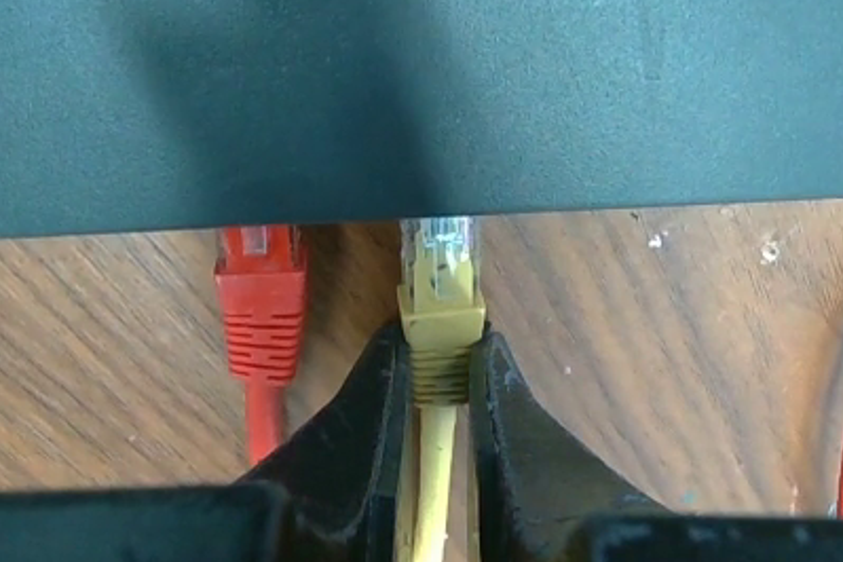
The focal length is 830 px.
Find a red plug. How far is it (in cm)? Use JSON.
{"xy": [265, 265], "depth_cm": 12.1}
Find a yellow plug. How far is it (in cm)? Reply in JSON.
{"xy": [442, 309], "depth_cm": 12.8}
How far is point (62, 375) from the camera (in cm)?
14.6
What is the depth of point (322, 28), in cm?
9.6
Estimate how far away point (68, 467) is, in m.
0.156
